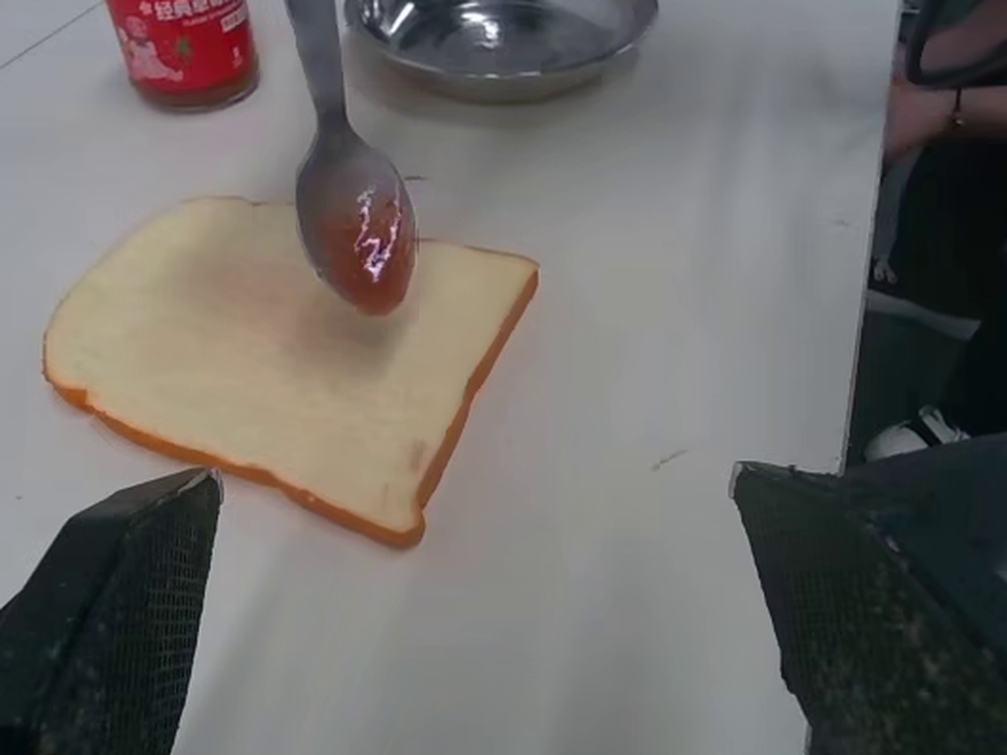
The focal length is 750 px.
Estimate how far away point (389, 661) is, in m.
0.181
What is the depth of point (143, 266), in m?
0.266
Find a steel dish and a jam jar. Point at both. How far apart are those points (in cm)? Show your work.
Steel dish: pixel (501, 25), depth ≈ 36.5 cm
Jam jar: pixel (184, 35), depth ≈ 30.1 cm
Difference across the image ≈ 14.1 cm
Depth difference = 36.5 − 30.1 = 6.4 cm
Distance = √(difference across the image² + depth difference²) = √(14.1² + 6.4²) = 15.5 cm
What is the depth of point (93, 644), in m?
0.064
